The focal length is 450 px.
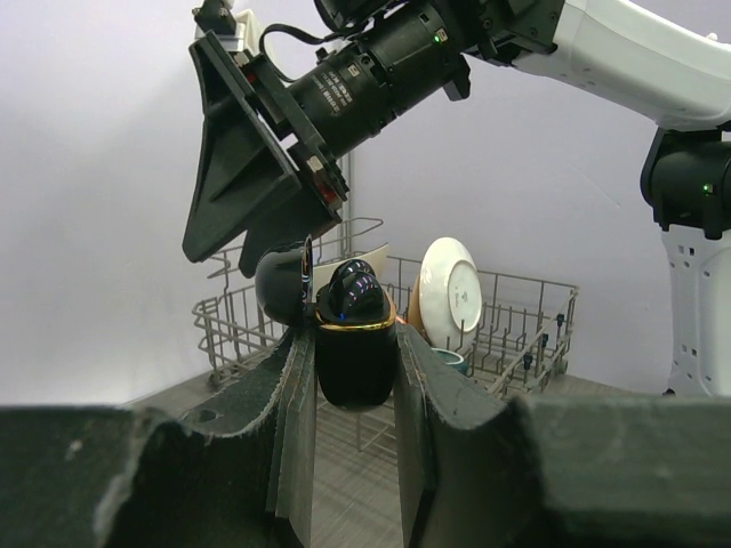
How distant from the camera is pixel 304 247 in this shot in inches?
5.26

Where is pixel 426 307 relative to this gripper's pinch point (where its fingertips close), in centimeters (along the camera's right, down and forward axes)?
(10.0, 3.2, 57.2)

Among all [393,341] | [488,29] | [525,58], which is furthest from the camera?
[525,58]

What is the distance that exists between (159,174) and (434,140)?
53.2cm

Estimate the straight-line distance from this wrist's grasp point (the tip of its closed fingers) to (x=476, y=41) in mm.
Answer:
223

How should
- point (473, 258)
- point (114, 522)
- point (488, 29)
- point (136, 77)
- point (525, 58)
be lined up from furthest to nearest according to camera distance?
1. point (473, 258)
2. point (136, 77)
3. point (525, 58)
4. point (488, 29)
5. point (114, 522)

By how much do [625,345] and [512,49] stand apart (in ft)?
2.17

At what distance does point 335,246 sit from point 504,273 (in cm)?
40.2

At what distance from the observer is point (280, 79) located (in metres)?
0.26

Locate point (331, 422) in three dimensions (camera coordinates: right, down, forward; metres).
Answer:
(-0.052, 0.219, 0.668)

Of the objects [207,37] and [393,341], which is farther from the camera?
[207,37]

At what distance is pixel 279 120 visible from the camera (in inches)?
10.38

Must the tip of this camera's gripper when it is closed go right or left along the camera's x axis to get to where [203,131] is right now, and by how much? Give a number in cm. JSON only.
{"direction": "left", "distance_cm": 8.8}

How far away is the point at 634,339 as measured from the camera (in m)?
0.77

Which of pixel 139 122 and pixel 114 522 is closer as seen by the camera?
pixel 114 522

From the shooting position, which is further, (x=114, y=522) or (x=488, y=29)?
(x=488, y=29)

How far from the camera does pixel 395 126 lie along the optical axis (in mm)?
975

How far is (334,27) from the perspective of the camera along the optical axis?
0.899 feet

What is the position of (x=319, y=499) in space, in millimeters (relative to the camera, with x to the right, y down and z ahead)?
(-55, 259, 518)

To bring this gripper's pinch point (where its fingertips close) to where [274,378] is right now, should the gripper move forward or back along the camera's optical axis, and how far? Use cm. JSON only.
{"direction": "back", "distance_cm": 5.6}

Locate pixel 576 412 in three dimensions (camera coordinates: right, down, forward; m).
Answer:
(0.016, 0.010, 0.034)

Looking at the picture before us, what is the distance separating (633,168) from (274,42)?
2.268ft

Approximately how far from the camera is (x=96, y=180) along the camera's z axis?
663 millimetres

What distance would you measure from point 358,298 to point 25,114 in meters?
0.68

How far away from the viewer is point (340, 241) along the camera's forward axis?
3.566ft

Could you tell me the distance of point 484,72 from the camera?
2.761 ft

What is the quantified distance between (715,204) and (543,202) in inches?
18.78
